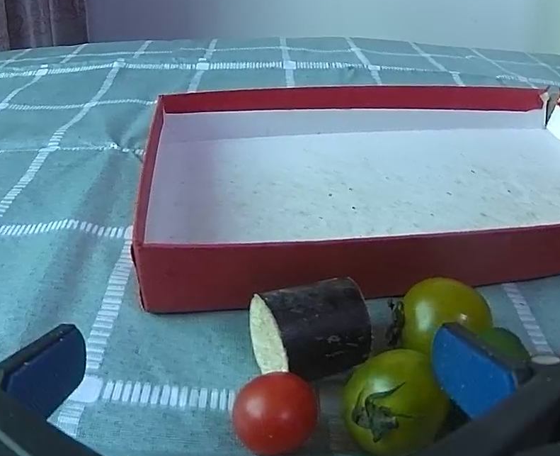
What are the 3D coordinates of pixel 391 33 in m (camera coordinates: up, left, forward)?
(0.452, -0.264, 1.164)

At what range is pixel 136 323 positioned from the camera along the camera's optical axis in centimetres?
20.9

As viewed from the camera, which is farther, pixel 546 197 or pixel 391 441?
pixel 546 197

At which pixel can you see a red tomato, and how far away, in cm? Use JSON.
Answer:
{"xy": [275, 413], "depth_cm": 14.8}

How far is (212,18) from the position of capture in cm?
123.2

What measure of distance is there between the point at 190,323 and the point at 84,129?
0.769 ft

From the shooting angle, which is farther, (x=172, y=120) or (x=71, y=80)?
(x=71, y=80)

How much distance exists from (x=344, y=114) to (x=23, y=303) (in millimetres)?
258

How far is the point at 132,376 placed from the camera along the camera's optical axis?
0.184 metres

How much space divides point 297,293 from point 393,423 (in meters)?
0.056

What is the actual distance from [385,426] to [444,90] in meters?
0.303

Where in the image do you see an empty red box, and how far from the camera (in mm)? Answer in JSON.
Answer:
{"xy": [417, 256], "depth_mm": 214}

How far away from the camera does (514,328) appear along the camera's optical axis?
0.688 ft

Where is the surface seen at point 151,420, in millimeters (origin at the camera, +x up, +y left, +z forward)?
(-66, 43, 167)

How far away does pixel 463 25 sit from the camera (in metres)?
1.112

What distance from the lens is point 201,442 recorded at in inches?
6.31

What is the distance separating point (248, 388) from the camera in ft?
0.509

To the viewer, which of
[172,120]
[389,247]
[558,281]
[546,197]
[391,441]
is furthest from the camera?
[172,120]

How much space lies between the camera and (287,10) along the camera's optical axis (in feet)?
3.896
